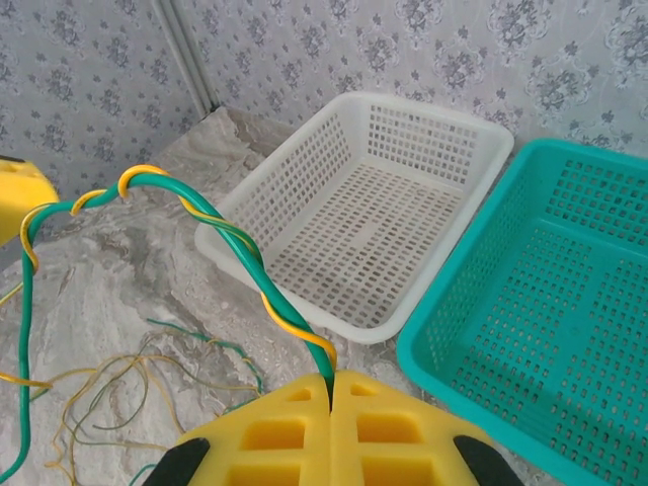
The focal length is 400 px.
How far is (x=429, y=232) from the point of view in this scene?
0.533 metres

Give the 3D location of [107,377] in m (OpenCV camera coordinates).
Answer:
(-0.262, 0.161, 0.472)

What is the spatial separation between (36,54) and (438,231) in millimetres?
653

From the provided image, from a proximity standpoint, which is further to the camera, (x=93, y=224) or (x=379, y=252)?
(x=93, y=224)

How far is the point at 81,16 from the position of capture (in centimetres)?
62.2

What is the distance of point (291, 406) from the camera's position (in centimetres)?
7.4

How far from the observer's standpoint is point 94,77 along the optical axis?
2.206ft

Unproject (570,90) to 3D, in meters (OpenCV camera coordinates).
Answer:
(0.269, -0.168, 0.430)

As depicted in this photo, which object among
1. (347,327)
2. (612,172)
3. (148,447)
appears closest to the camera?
(347,327)

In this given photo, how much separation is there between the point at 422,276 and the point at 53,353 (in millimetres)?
473

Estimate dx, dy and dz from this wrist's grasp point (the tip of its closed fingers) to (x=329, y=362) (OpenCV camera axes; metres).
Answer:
(0.000, -0.010, -0.011)

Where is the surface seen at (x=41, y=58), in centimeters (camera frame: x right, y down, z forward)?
(-43.7, -28.5, 60.2)

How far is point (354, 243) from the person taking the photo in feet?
1.766

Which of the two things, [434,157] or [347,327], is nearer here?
[347,327]

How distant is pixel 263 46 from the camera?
2.173 feet

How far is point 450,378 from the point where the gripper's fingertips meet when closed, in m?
0.359

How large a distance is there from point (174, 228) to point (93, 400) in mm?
265

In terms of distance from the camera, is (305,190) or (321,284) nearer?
(321,284)

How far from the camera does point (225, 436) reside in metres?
0.065

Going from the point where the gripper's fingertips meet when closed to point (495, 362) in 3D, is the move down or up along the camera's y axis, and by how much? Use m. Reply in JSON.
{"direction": "down", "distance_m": 0.092}

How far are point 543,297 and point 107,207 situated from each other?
2.209ft

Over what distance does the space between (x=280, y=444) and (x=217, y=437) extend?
1.4cm

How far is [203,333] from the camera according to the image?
1.613 ft

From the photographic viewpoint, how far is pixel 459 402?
302mm

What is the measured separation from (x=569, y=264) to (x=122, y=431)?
55.1 cm

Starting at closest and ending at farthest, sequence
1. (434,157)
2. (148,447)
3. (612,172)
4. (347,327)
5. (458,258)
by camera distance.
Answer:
(347,327) → (458,258) → (148,447) → (612,172) → (434,157)

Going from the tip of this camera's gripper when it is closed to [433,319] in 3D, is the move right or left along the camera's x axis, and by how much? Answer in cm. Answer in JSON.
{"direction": "right", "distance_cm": 9.9}
